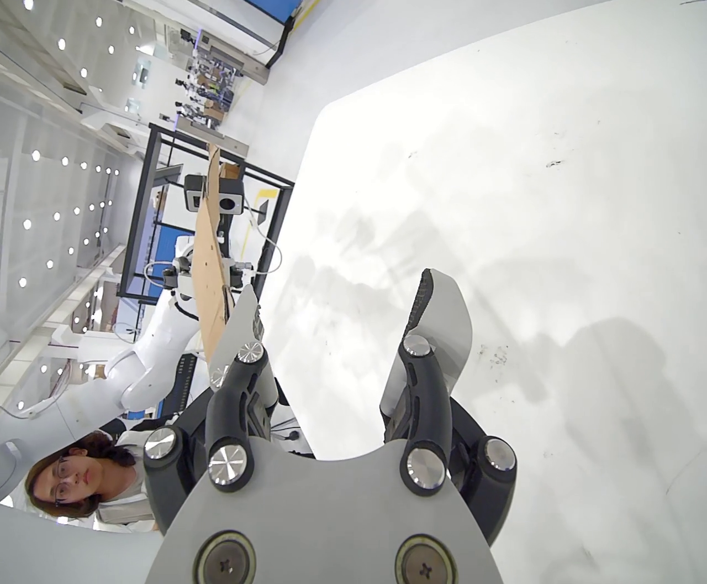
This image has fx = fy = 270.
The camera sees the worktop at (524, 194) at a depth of twenty-two centimetres.
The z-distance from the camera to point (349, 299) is forty-two centimetres.
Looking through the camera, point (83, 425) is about forty-three centimetres away.
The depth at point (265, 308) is seventy-five centimetres.
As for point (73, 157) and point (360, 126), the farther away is point (73, 157).
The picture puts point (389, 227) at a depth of thirty-seven centimetres.
